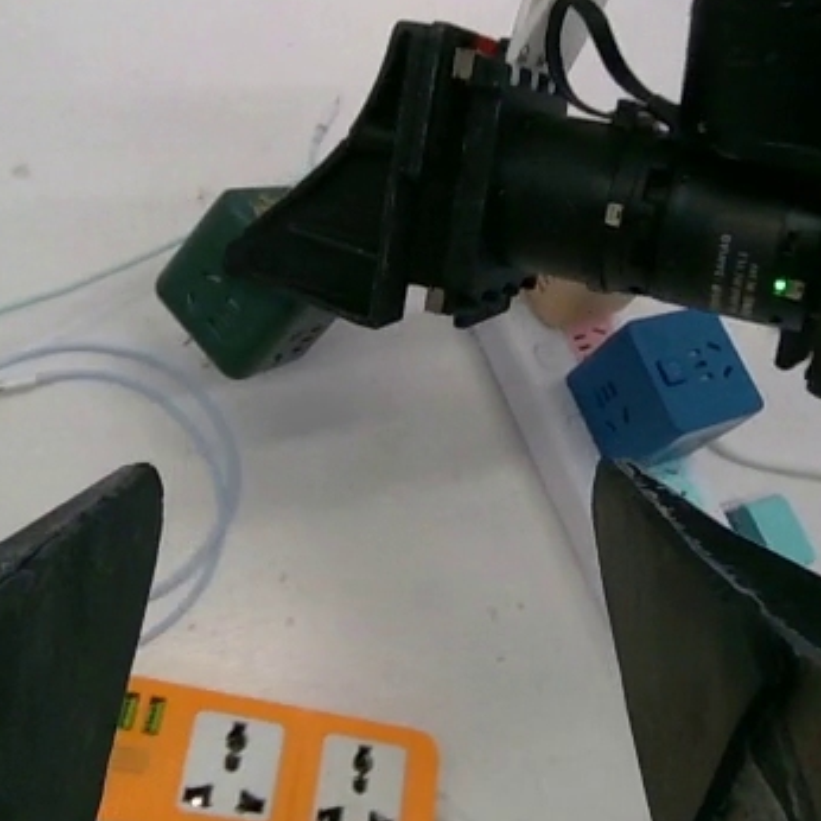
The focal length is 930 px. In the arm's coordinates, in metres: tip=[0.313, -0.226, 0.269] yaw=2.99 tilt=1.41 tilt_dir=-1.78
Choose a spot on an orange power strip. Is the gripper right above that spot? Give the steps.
Orange power strip: pixel (278, 777)
Spot straight below the gripper: (179, 710)
Offset right in the image: about 0.039 m
Offset up in the image: about -0.021 m
Image right, in the arm's axes = (cos(yaw), sin(yaw)) = (cos(2.99), sin(2.99)) = (-0.989, 0.151)
Image up, in the arm's axes = (-sin(yaw), cos(yaw)) = (-0.151, -0.989)
Move = offset right * image right + offset up * image up = 0.039 * (-0.989, 0.151) + (-0.021) * (-0.151, -0.989) = (-0.035, 0.027) m
Goal = tip + move = (0.313, -0.226) + (-0.035, 0.027) = (0.278, -0.199) m
Length of the move = sqrt((-0.035)^2 + 0.027^2) = 0.044 m
Lined up (within 0.02 m)? 0.044 >= 0.02, so no
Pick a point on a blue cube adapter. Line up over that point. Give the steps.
Blue cube adapter: pixel (672, 385)
Spot straight below the gripper: (179, 710)
Offset right in the image: about 0.195 m
Offset up in the image: about 0.139 m
Image right, in the arm's axes = (cos(yaw), sin(yaw)) = (cos(2.99), sin(2.99)) = (-0.989, 0.151)
Image up, in the arm's axes = (-sin(yaw), cos(yaw)) = (-0.151, -0.989)
Move = offset right * image right + offset up * image up = 0.195 * (-0.989, 0.151) + 0.139 * (-0.151, -0.989) = (-0.214, -0.108) m
Goal = tip + move = (0.313, -0.226) + (-0.214, -0.108) = (0.099, -0.334) m
Length of the move = sqrt((-0.214)^2 + (-0.108)^2) = 0.240 m
Already lined up (within 0.02 m)? 0.240 >= 0.02, so no
